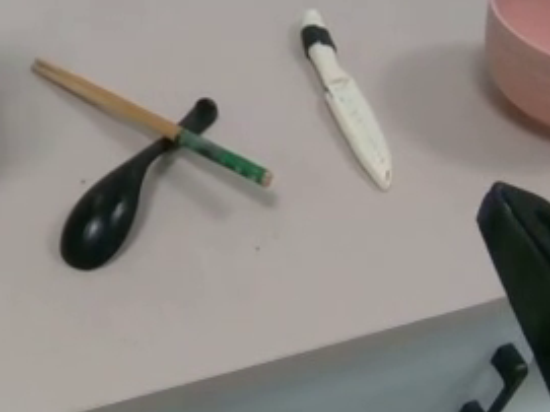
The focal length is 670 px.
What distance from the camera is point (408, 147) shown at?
458 mm

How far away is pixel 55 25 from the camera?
548 mm

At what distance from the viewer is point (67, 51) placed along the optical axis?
0.520 metres

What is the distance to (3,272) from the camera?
35.2 centimetres

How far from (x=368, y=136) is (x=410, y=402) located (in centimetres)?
18.5

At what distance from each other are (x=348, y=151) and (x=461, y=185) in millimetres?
74

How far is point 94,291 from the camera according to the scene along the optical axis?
348 mm

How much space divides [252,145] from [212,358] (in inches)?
6.68

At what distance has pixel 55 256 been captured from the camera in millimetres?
363

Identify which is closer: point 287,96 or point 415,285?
point 415,285

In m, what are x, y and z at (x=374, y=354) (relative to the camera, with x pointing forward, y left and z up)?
(0.384, -0.056, -0.085)

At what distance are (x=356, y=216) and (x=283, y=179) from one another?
0.173ft

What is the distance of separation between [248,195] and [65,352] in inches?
5.91

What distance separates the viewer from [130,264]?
1.191 ft

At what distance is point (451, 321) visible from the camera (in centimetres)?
36.0

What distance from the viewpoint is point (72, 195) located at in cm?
39.9

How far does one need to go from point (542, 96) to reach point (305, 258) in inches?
7.43

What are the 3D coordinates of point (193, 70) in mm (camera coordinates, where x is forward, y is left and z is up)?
(510, 64, 104)

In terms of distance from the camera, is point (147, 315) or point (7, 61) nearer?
point (147, 315)

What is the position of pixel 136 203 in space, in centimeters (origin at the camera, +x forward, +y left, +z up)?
(37.6, 8.0, 0.1)
